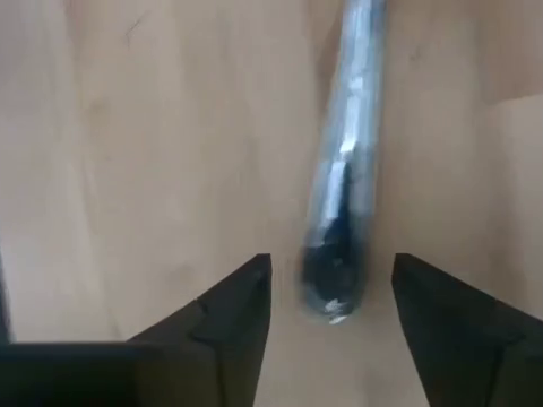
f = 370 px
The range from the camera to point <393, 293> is 4.3 in.
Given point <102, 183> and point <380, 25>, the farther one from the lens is point <102, 183>.
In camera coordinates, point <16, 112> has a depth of 6.1 in.
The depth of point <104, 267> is 5.7 in.
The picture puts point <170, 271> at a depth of 5.3 in.
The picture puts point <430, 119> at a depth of 4.1 in.
